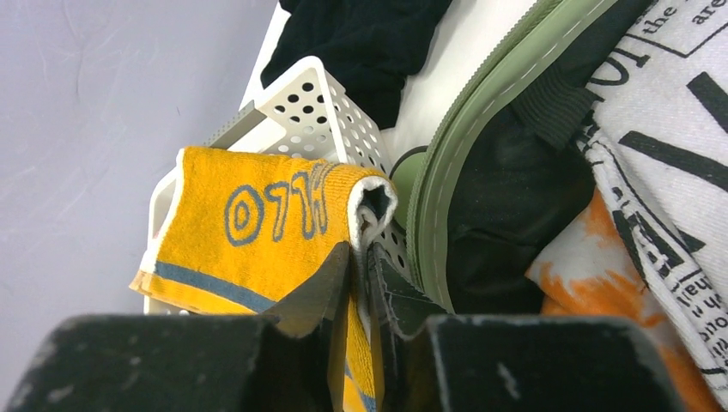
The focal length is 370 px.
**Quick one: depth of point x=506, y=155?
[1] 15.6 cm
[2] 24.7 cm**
1

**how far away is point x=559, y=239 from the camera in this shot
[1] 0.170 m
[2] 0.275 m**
1

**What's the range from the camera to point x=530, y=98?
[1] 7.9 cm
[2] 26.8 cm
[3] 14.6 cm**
3

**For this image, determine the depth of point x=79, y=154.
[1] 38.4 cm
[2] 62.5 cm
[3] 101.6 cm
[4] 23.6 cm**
1

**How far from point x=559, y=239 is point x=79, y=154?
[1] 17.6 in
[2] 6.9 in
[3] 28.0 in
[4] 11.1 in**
1

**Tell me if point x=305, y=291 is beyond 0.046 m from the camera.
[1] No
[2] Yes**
2

